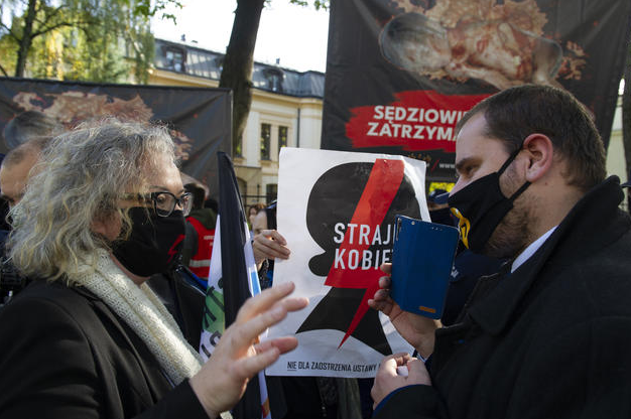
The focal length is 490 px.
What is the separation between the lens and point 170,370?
4.93 feet

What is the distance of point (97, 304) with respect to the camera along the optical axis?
1.40m

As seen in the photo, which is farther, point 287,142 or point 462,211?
point 287,142

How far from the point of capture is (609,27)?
377cm

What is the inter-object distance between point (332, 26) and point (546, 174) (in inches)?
100

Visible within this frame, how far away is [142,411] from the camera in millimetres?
1339

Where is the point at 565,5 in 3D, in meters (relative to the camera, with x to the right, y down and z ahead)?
(1.94, -1.58, 3.74)

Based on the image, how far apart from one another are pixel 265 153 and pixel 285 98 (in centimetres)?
472

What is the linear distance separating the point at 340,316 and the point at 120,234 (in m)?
1.05

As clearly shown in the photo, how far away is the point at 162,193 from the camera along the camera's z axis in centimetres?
173

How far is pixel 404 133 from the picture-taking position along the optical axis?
12.2 feet

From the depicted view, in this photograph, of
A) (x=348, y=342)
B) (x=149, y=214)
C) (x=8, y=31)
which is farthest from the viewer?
(x=8, y=31)

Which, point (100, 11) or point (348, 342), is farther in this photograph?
point (100, 11)

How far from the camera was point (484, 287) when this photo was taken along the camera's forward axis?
172 centimetres

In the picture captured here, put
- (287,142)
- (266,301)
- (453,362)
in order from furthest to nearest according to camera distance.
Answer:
(287,142), (453,362), (266,301)

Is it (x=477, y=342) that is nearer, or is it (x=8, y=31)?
(x=477, y=342)

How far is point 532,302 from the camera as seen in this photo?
3.81 feet

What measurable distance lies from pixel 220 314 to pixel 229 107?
3614 millimetres

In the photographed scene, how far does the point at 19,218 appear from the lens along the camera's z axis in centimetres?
166

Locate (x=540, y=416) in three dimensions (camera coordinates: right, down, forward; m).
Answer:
(0.45, 0.41, 0.96)

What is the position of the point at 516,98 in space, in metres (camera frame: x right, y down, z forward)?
(0.62, -0.34, 1.48)

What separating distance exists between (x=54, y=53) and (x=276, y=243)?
636 inches

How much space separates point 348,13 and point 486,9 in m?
1.09
